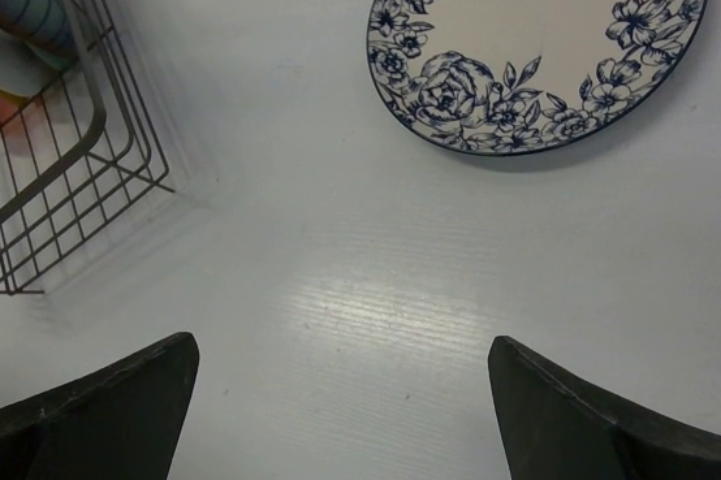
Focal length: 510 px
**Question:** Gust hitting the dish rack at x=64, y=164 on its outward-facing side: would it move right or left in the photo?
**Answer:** right

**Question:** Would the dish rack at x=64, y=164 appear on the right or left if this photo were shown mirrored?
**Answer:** right

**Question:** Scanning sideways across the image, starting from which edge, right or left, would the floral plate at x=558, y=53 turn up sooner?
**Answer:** right

